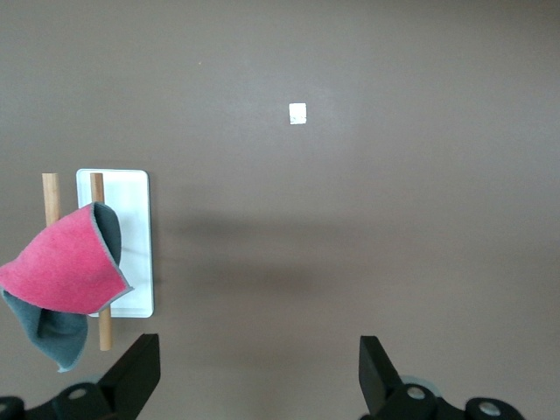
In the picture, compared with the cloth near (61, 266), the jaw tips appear lower.
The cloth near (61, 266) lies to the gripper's left.
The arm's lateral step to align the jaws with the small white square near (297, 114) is 31 millimeters right.
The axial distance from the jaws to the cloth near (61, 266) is 203 millimeters.
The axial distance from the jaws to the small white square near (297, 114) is 366 millimeters.
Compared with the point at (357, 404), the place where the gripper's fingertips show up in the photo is higher.
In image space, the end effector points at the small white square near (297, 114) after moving up.
